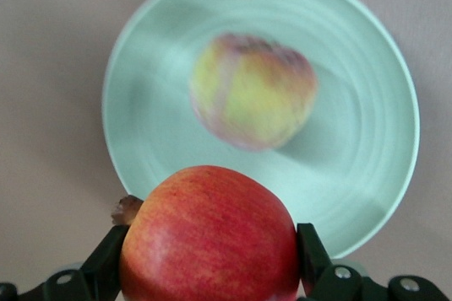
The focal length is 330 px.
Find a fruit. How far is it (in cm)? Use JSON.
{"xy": [209, 250], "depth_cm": 11.5}
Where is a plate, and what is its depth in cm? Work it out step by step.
Position in the image: (340, 176)
Edge pixels: (113, 49), (417, 143)
Apparent span = √((417 - 113)² + (143 - 49)²) = 318 px
Physical span ≈ 21.9 cm
Distance from the camera = focal length · physical span / apparent span = 330 · 21.9 / 318 = 22.7 cm
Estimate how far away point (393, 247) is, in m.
0.247
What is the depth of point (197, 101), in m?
0.190
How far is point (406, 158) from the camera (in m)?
0.217
